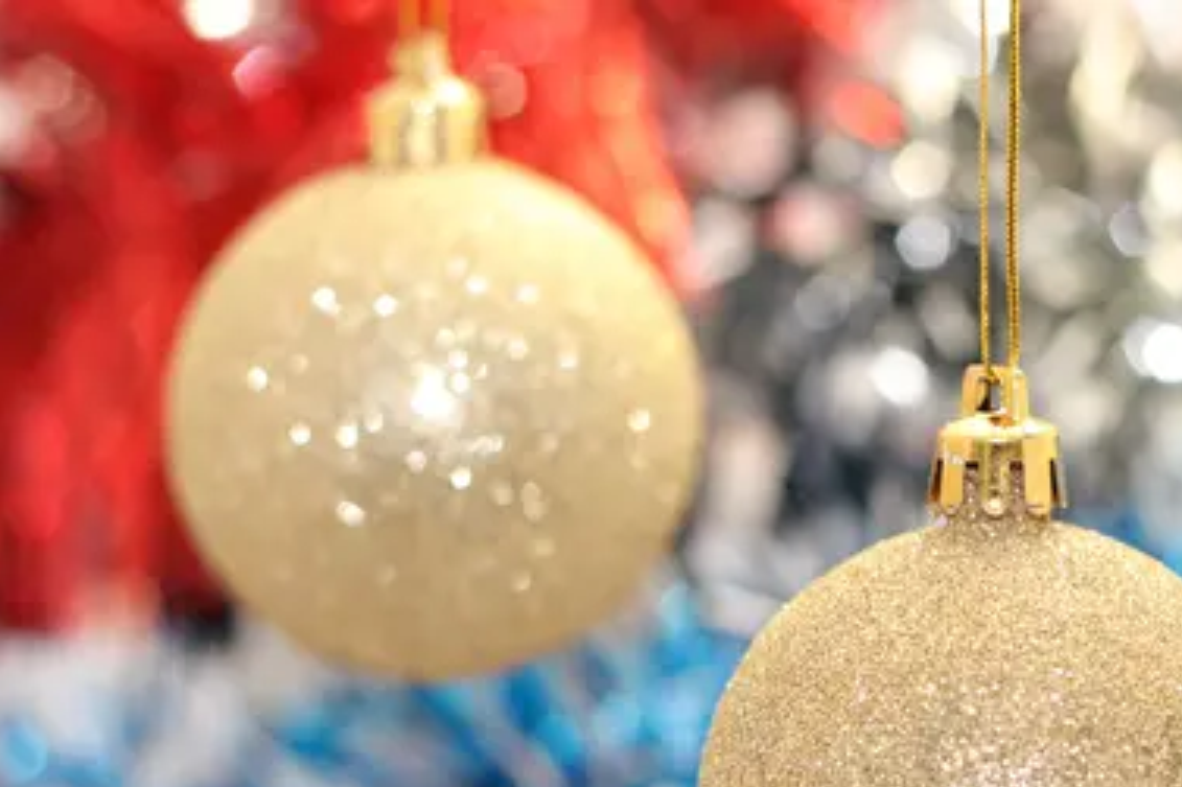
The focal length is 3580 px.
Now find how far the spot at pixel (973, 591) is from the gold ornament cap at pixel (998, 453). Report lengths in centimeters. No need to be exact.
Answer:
They're about 2 cm apart.
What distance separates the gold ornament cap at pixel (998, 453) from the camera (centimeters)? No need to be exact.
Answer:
Close to 37 cm.
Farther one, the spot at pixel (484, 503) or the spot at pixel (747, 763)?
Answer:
That would be the spot at pixel (484, 503).
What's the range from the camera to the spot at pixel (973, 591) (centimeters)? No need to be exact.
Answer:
It's 35 cm away.
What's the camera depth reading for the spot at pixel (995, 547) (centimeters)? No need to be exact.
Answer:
The depth is 36 cm.
